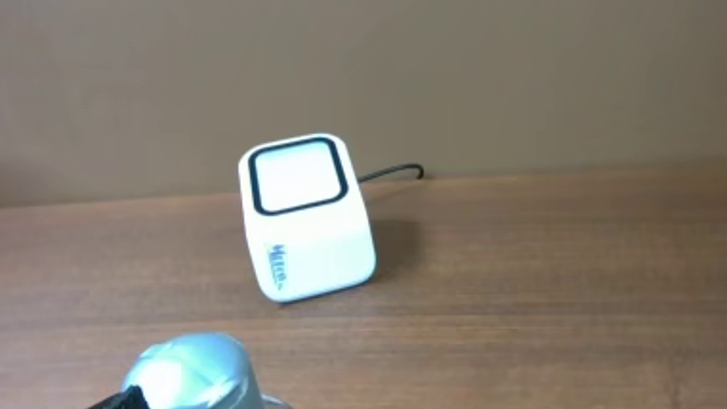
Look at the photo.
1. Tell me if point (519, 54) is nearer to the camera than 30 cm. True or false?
False
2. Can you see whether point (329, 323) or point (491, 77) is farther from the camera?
It's point (491, 77).
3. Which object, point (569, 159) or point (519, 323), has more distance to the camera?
I think point (569, 159).
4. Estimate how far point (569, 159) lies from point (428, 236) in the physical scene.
Roughly 18.0 cm in a straight line.
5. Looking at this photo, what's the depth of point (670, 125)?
The depth is 56.1 cm.
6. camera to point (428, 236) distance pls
Estimated at 53.4 cm.
